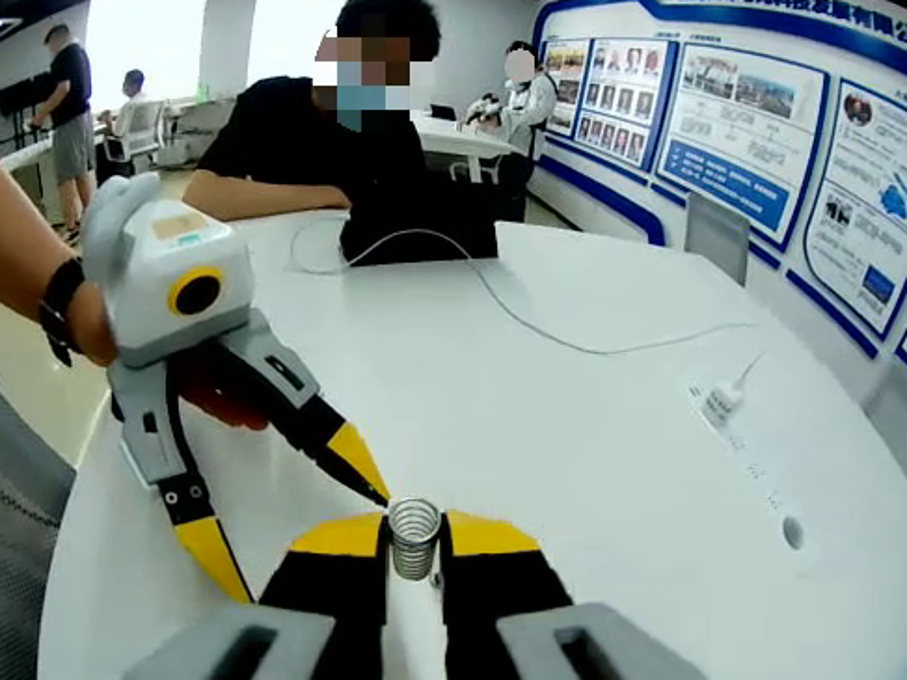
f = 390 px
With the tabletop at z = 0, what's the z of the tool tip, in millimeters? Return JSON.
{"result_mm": 105}
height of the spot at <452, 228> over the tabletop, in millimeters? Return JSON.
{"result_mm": 43}
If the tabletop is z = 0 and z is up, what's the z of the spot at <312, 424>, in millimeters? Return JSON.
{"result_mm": 68}
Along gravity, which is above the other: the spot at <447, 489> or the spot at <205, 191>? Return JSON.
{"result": "spot at <205, 191>"}
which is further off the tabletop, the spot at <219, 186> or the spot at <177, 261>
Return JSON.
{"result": "spot at <177, 261>"}
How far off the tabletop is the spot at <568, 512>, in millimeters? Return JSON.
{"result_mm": 0}
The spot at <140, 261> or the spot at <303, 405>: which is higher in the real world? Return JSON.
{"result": "spot at <140, 261>"}
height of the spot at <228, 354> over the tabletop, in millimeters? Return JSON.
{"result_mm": 93}
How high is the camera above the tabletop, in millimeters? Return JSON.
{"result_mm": 225}
